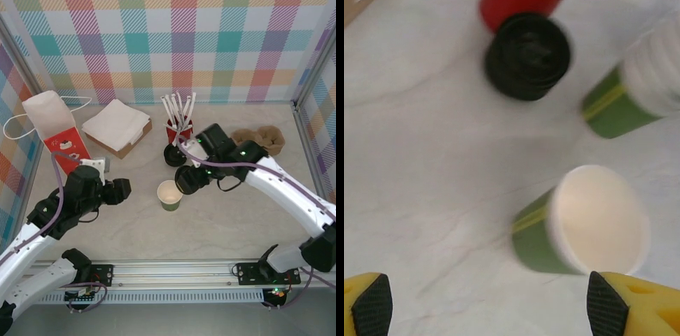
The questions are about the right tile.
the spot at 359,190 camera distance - 11.4 in.
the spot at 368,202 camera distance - 11.5 in.
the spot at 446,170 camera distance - 13.2 in.
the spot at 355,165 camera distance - 11.7 in.
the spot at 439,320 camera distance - 11.3 in.
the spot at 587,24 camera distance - 20.5 in.
